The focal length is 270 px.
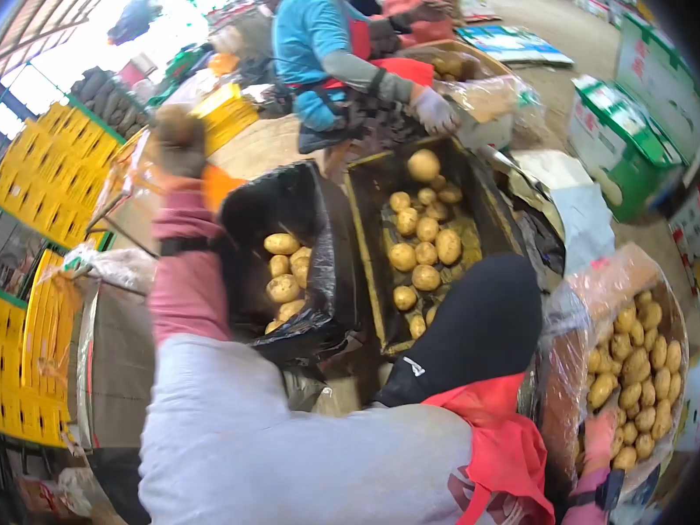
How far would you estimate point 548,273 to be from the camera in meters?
0.68

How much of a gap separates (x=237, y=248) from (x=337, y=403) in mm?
566

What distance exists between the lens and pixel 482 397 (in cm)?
33.3

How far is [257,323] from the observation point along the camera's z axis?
766 millimetres

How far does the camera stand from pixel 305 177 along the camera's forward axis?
0.74m

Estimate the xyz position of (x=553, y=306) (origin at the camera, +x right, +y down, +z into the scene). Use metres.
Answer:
(0.453, 0.092, 0.462)

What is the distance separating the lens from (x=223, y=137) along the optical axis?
1.63 m

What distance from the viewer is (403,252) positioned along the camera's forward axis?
0.81 meters

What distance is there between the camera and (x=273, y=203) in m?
0.77

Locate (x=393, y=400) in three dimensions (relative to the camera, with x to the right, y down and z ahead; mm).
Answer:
(77, 228, 402)

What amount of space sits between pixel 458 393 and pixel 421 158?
58.8 cm

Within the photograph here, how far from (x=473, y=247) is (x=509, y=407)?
1.940ft

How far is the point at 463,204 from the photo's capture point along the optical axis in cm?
88.4

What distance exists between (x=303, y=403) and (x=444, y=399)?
0.53 m

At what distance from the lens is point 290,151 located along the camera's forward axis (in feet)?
4.81

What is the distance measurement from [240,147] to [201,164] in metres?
1.45

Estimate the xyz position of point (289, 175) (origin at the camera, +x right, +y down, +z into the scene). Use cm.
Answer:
(-16.7, -24.5, 71.1)
